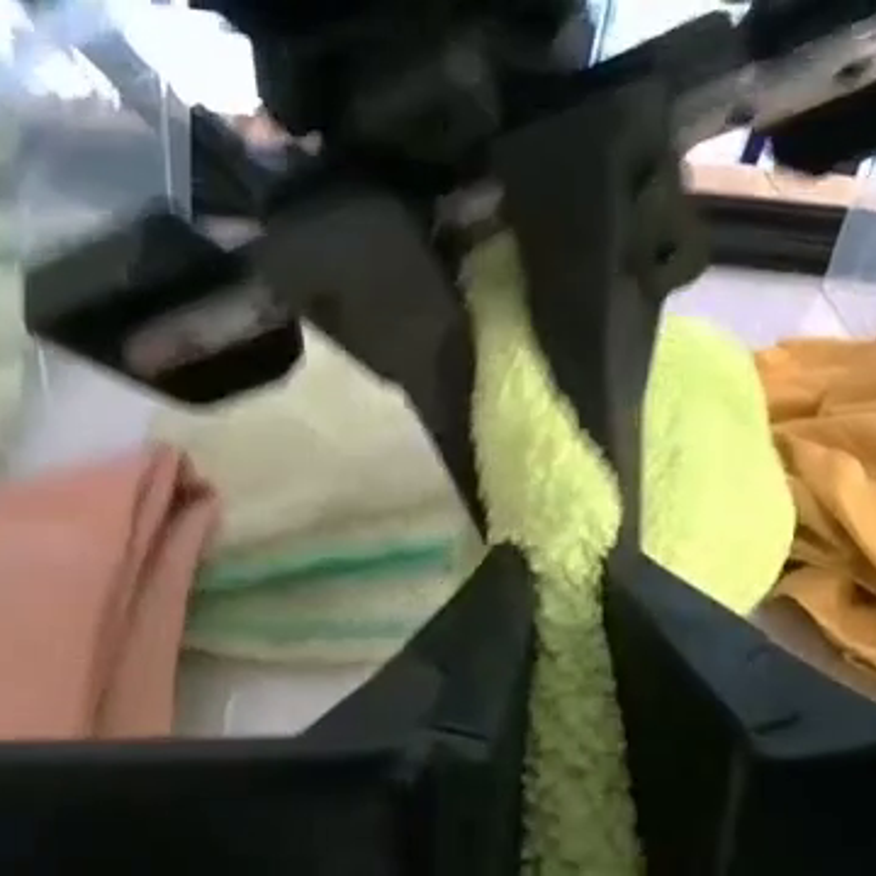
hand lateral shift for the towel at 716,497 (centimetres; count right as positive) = 2.8
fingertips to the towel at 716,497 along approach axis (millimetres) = 31
